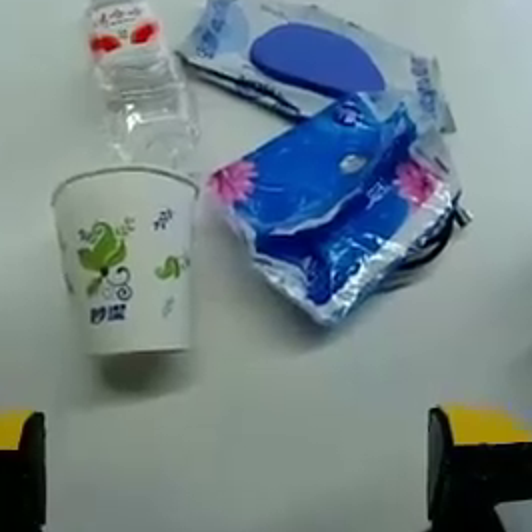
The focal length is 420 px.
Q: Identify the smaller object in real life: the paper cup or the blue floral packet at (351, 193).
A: paper cup
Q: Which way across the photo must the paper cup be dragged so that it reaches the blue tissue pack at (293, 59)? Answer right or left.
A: right
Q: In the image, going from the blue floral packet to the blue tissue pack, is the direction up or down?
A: up
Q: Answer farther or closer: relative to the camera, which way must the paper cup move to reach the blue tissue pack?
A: farther
